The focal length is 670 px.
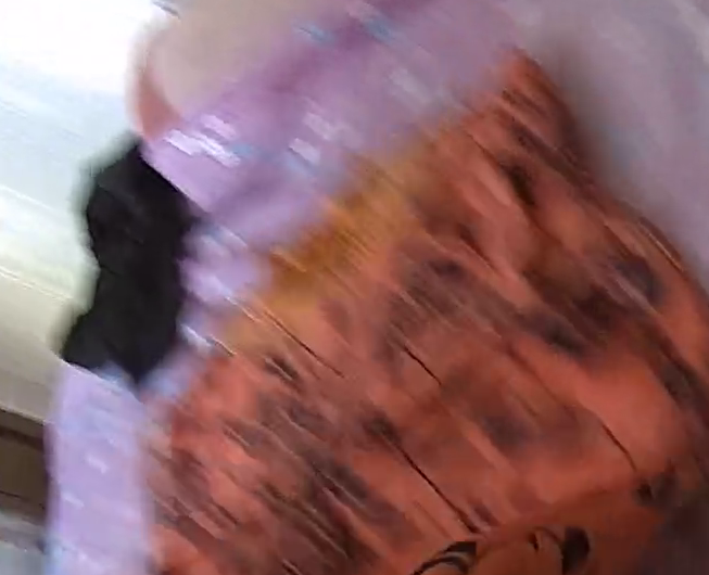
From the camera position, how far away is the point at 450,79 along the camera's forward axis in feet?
1.774

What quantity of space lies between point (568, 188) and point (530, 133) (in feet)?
0.196

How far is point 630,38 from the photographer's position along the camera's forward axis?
0.384m

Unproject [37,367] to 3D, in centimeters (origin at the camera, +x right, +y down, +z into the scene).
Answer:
(-73.9, 15.2, 143.0)

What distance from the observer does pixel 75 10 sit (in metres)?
0.907

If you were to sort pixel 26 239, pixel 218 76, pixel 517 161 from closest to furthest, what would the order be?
pixel 517 161, pixel 218 76, pixel 26 239

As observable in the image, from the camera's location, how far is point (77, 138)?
107.4 centimetres

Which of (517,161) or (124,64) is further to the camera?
(124,64)

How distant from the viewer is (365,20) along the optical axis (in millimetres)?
653

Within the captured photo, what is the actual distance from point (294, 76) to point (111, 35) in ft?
1.424

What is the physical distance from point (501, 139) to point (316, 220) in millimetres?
237

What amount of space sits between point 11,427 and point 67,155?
2.177ft

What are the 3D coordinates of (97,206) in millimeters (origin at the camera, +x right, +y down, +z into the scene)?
(-376, -134, 938)

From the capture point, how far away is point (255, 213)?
29.14 inches

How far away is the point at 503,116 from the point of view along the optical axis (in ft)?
1.341

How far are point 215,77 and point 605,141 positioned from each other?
0.503m

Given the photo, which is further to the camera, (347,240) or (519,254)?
(347,240)

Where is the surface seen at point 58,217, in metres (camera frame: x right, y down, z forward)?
(-0.556, -0.157, 1.181)

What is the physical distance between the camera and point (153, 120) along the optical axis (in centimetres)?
81.5

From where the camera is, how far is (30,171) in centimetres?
110.4

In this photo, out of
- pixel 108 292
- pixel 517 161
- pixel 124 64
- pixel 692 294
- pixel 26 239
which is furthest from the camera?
pixel 26 239

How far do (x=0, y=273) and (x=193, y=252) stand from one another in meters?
0.678

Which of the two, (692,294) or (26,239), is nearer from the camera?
(692,294)
